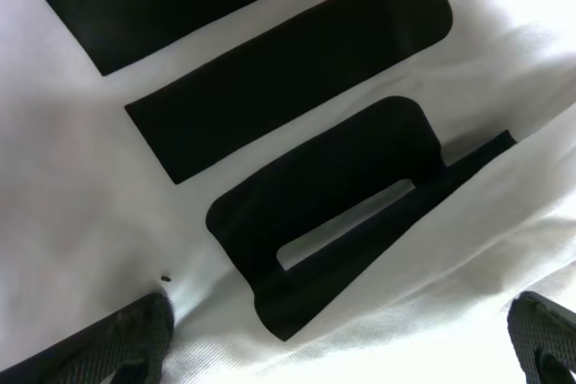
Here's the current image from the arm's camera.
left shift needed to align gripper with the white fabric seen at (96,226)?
yep

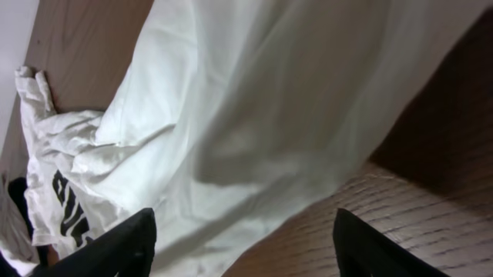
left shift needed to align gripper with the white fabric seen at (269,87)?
nope

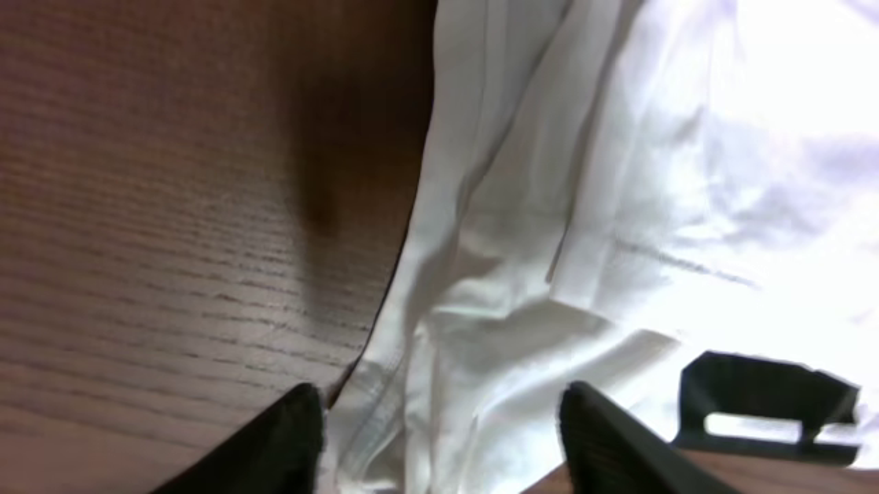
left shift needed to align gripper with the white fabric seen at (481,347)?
nope

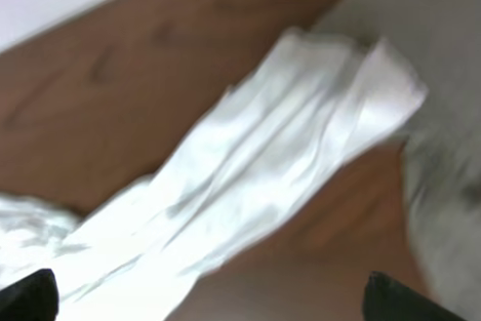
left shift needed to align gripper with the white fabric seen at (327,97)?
nope

